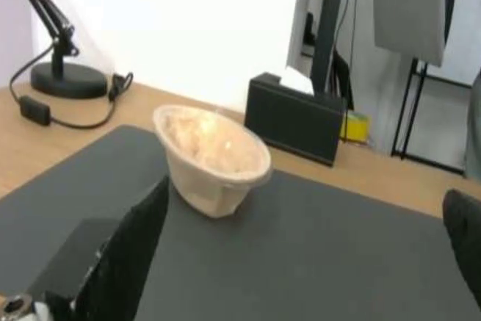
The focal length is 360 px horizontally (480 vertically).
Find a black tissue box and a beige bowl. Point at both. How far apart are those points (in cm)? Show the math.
Black tissue box: pixel (295, 122), depth ≈ 72.7 cm
Beige bowl: pixel (219, 181), depth ≈ 41.2 cm
Gap across the image ≈ 14.6 cm
Depth gap = 72.7 − 41.2 = 31.5 cm
Total distance = √(gap across the image² + depth gap²) = √(14.6² + 31.5²) = 34.7 cm
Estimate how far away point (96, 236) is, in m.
0.10
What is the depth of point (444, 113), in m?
3.02
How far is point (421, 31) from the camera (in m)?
1.90
